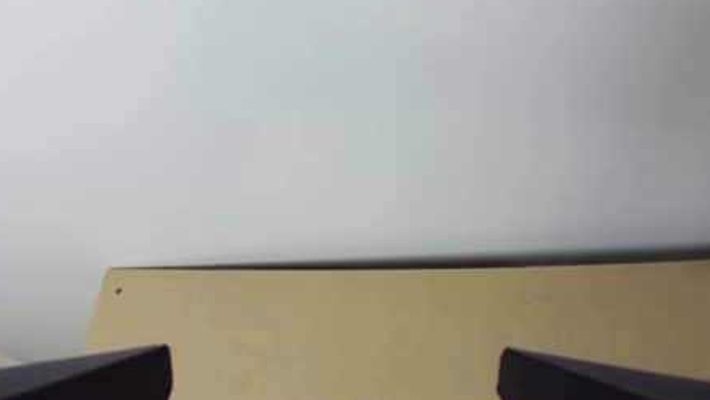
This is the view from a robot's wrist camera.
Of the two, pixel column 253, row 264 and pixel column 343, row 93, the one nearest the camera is pixel column 343, row 93.
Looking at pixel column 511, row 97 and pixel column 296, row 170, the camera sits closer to pixel column 511, row 97.
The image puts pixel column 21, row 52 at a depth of 34 centimeters.
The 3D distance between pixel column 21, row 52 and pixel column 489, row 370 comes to 43 centimeters.
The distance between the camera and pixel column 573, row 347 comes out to 43 centimeters.
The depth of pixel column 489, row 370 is 43 centimeters.
